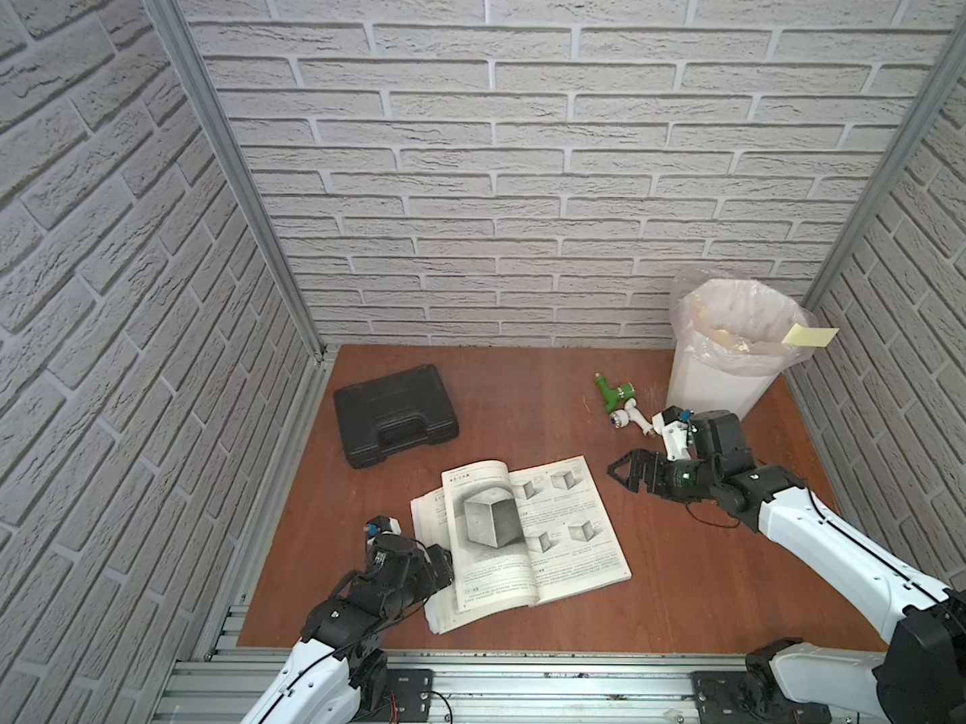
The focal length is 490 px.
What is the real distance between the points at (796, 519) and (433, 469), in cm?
68.2
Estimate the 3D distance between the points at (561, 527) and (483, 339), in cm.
54.0
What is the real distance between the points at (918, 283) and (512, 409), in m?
0.786
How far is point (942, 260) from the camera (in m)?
0.793
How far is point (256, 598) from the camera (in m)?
0.853
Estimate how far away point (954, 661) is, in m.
0.408
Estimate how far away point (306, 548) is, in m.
0.910
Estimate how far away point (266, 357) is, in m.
1.044
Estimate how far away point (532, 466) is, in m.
1.010
